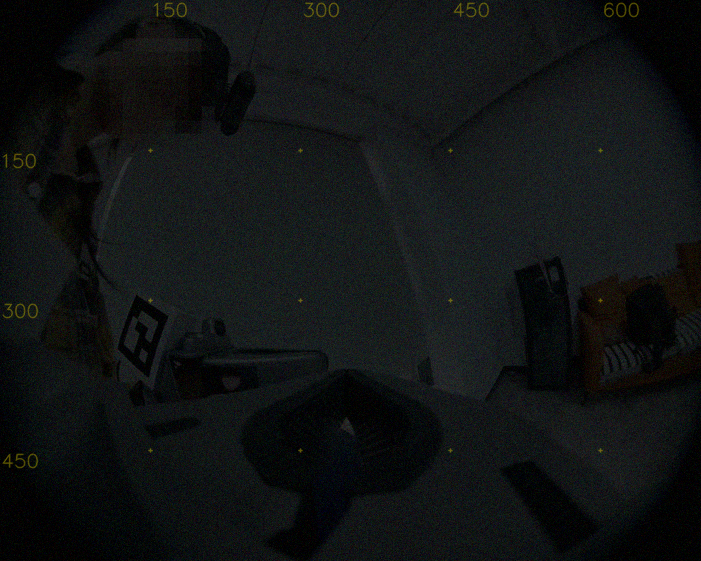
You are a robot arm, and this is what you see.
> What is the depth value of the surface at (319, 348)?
Approximately 68.0 cm
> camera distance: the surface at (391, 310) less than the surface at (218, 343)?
No
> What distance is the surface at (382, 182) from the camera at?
Approximately 113.2 cm
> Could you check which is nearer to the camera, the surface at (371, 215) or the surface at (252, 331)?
The surface at (252, 331)
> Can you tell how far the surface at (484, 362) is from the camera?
Approximately 102.3 cm
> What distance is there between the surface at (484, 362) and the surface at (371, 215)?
Approximately 140.8 cm
